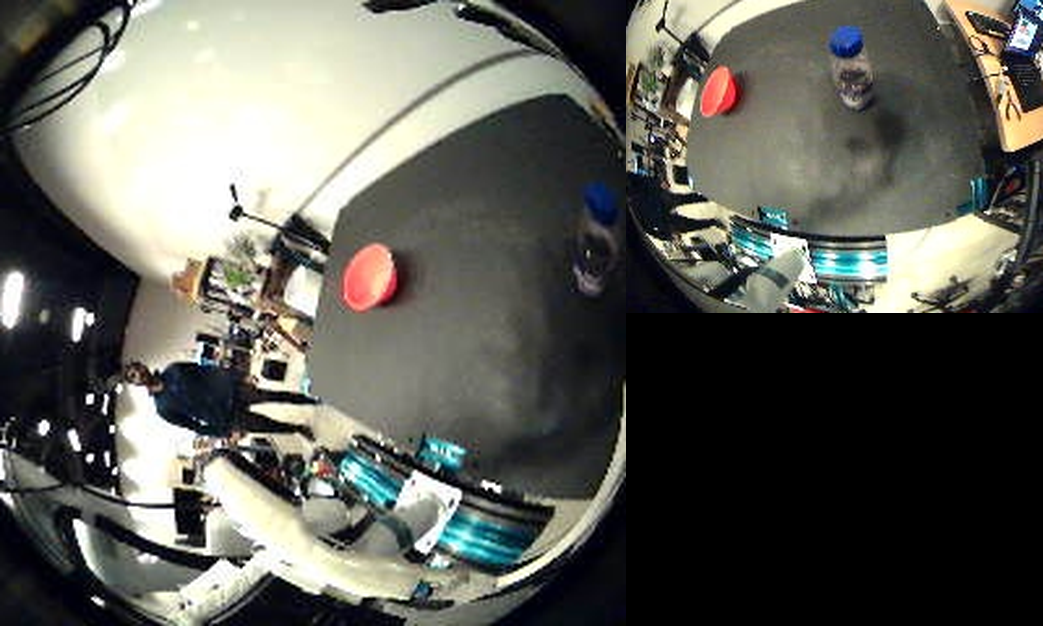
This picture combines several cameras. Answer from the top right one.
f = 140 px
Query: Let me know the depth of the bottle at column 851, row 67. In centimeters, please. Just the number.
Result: 16.0
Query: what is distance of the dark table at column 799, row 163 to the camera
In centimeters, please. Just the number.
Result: 35.5
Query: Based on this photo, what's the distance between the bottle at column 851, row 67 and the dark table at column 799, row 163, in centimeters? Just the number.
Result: 26.0
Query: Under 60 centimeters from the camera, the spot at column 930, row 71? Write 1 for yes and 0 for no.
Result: 1
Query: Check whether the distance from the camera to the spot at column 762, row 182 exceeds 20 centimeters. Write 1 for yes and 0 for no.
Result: 1
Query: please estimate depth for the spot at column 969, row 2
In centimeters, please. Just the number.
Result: 18.9
